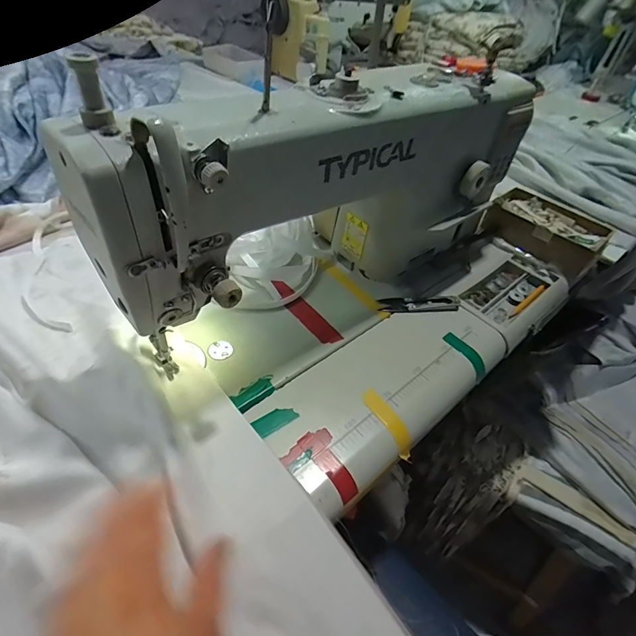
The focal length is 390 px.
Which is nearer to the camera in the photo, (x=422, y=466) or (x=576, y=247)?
(x=576, y=247)

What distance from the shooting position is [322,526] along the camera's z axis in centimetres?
29.7

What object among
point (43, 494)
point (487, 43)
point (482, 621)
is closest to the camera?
point (43, 494)

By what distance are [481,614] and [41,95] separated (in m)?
1.269

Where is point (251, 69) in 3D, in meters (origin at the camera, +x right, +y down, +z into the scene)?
(-0.187, -0.695, 1.100)

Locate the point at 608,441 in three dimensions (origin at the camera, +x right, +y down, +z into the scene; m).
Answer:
(0.534, 0.227, 0.721)

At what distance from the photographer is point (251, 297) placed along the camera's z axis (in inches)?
18.03

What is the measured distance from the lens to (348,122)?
0.983 feet

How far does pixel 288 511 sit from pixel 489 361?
289 mm

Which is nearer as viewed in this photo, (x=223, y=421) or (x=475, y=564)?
(x=223, y=421)

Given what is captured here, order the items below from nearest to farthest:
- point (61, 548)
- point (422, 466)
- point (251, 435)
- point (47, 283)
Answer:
point (61, 548), point (251, 435), point (47, 283), point (422, 466)

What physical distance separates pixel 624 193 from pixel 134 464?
97.2 centimetres

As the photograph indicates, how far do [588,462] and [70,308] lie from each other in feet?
2.744

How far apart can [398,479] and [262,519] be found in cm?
28.4

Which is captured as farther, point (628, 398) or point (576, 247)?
point (628, 398)

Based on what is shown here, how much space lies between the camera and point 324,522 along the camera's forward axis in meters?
0.299

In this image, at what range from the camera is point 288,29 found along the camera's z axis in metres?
1.090

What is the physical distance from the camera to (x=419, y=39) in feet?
4.569

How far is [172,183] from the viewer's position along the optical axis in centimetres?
21.5

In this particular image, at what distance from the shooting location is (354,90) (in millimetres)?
324

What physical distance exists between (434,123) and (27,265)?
18.49 inches

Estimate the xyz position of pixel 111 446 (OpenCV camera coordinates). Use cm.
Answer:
(-16.2, 10.1, 30.8)

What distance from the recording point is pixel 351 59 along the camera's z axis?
126.1 cm
